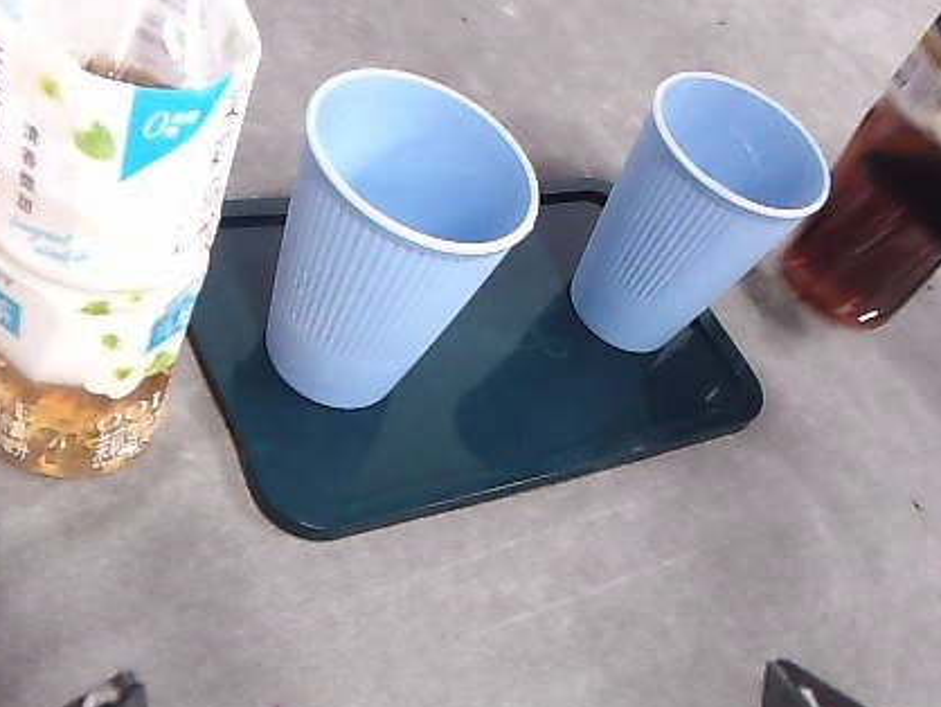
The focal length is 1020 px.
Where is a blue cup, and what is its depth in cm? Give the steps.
Location: (689, 226)
Endpoints: (572, 295), (780, 109)
Size in the image = sqrt((780 - 572)**2 + (295 - 109)**2) = 279 px
Physical size ~ 12.1 cm
Depth = focal length * physical size / size in the image = 1020 * 12.1 / 279 = 44.2 cm
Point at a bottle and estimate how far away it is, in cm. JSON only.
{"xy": [118, 46], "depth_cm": 23.5}
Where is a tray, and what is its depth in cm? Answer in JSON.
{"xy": [518, 404], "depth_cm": 44.4}
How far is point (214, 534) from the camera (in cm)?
35.9
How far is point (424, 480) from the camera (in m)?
0.400
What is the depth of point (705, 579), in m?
0.437
